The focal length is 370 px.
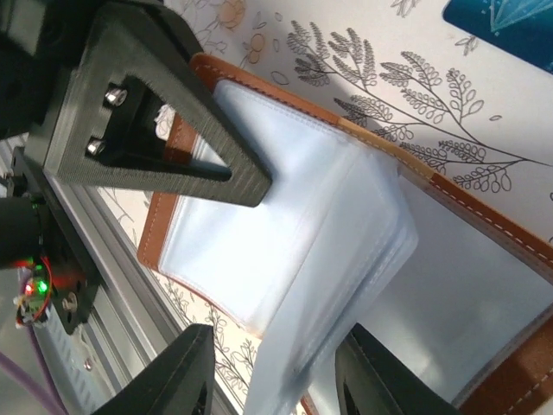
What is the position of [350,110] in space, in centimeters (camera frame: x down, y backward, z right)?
(-3.7, -14.3, 2.8)

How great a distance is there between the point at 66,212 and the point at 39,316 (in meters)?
0.086

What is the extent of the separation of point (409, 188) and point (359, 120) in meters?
0.033

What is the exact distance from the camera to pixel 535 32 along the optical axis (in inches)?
4.15

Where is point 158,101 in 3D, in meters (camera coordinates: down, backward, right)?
(-0.044, -0.154, -0.049)

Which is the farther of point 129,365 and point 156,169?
point 129,365

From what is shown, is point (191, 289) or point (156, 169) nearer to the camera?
point (156, 169)

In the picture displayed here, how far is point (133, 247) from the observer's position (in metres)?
0.253

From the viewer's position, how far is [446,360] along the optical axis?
0.382ft

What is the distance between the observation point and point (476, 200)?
4.47 inches

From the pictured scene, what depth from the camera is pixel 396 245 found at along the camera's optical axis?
0.355 ft

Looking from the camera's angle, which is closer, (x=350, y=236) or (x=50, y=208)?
(x=350, y=236)

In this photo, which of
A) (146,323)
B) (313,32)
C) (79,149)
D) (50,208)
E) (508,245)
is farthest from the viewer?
(50,208)

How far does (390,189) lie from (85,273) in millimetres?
242

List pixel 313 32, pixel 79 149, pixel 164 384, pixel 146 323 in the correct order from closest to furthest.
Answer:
pixel 164 384, pixel 79 149, pixel 313 32, pixel 146 323

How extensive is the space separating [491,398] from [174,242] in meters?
0.128

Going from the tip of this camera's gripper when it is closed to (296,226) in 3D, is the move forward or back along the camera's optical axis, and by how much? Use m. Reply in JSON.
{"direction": "forward", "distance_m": 0.047}

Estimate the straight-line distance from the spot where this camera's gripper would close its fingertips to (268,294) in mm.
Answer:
58

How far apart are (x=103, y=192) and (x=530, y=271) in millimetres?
268

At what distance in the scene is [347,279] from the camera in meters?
0.110

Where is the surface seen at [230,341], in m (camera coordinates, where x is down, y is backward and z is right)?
(0.070, -0.193, -0.024)

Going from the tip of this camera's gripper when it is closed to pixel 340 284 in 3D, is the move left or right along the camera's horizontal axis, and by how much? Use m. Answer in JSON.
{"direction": "right", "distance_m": 0.018}

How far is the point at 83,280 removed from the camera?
0.905 feet

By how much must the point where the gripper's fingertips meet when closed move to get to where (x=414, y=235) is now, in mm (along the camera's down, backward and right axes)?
(-26, -16, 40)

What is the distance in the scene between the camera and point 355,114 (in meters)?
0.142

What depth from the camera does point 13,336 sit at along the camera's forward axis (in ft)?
1.377

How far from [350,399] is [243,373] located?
11.5 cm
